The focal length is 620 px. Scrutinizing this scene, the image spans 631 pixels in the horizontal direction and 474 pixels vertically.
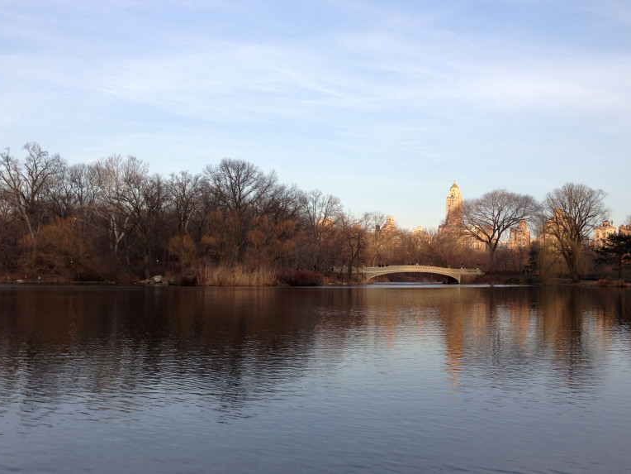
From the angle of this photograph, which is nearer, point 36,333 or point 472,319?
point 36,333

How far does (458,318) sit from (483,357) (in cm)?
1314

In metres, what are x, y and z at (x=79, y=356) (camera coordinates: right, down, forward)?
(-6.37, 3.24, 16.78)

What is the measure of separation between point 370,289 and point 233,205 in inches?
858

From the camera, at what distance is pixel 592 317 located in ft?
103

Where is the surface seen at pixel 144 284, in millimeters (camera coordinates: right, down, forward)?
(-19471, 5444, 70506)

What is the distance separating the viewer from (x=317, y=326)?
25.3 meters

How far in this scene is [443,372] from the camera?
1504cm

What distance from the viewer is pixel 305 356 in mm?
17315

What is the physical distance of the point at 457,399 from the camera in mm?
12177

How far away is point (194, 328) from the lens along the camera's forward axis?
24047 millimetres

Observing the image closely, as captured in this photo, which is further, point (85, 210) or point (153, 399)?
point (85, 210)

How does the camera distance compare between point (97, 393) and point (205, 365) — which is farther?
point (205, 365)

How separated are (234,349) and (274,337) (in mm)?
3014

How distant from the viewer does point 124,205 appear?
7691 cm

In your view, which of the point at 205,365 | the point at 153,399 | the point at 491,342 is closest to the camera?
the point at 153,399

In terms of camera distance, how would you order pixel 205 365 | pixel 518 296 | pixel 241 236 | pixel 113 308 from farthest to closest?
1. pixel 241 236
2. pixel 518 296
3. pixel 113 308
4. pixel 205 365

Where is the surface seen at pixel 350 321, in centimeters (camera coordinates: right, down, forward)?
(158, 379, 2782)

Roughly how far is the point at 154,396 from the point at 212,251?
59.5m

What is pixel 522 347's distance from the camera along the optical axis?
19.5 metres

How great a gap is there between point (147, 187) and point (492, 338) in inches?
2489

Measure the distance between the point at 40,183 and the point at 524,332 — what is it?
224 feet

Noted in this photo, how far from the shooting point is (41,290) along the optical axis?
54.0 meters
